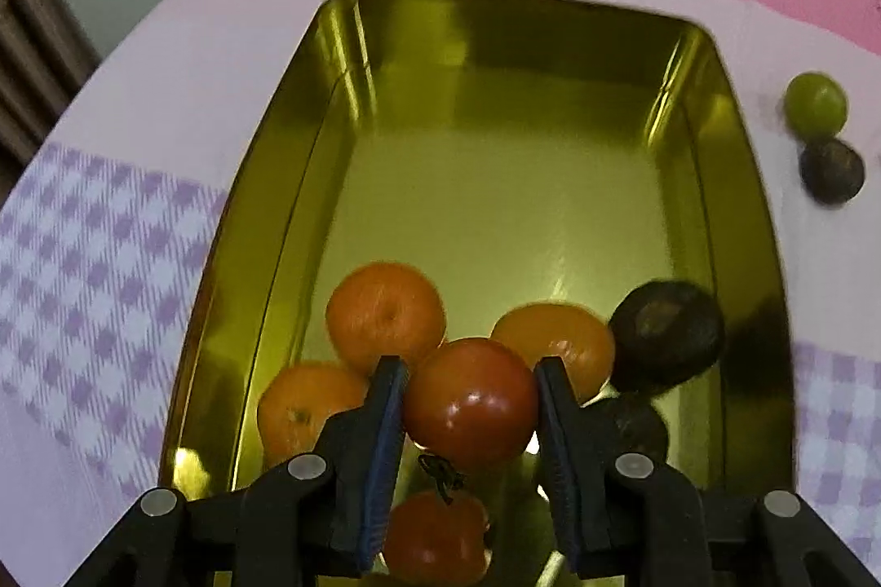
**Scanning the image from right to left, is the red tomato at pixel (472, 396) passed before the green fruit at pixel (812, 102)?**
no

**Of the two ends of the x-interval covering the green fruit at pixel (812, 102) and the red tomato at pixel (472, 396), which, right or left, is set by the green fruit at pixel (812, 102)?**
right

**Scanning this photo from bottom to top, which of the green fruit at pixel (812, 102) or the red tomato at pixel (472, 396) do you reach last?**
the green fruit

